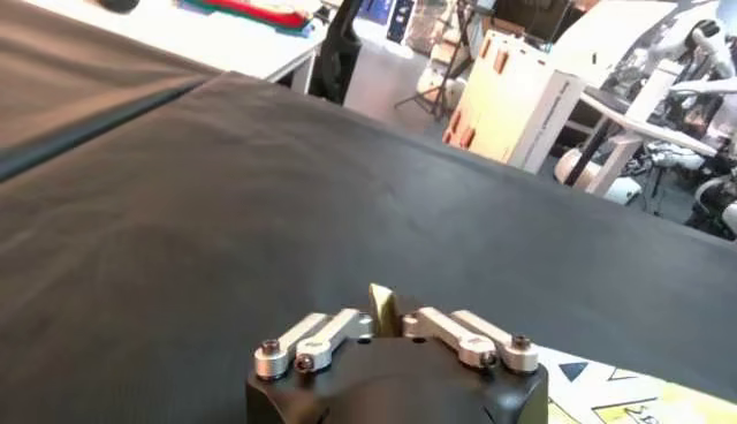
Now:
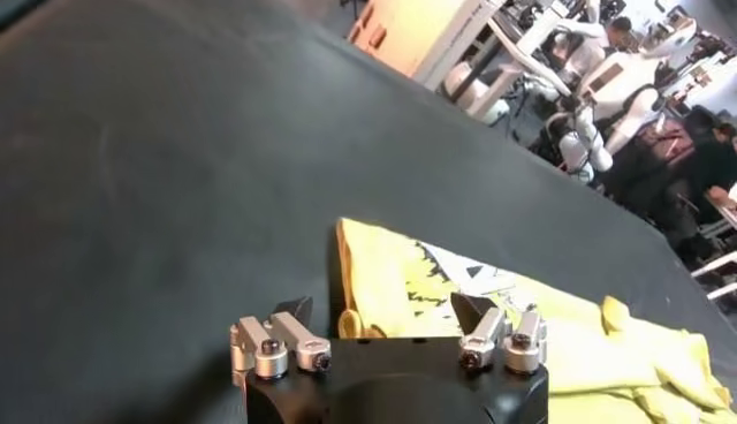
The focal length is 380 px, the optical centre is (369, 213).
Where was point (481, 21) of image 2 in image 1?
[572, 97]
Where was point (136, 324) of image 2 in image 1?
out of view
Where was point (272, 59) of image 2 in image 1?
[318, 153]
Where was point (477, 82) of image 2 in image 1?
[590, 164]
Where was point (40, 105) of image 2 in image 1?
[65, 208]
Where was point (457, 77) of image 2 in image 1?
[568, 164]
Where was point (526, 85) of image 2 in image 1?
[655, 157]
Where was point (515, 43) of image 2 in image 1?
[623, 113]
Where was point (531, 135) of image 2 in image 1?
[679, 212]
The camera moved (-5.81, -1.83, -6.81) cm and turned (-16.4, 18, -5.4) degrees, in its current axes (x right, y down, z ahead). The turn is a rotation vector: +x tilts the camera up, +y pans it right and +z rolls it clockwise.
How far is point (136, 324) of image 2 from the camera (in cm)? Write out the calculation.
In image 1: out of view, so can't triangulate
Depth ≈ 18.4 cm
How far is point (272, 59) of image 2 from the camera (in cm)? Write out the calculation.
In image 1: (318, 153)
Lens distortion: small
With the camera's turn undone = (318, 153) rotated by (16.4, -18, 5.4) degrees = (187, 7)
Disparity in x = 187 - 272 = -85 px
Pixels from centre = 187 - 369 = -182 px
Depth = (focal length × move right - pixels from centre × move ahead) / disparity = (380 × (-5.81) - (-182) × (-6.81)) / (-85) = (-2207.8 - 1239.42) / (-85) = -3447.22 / (-85) = 40.6 cm
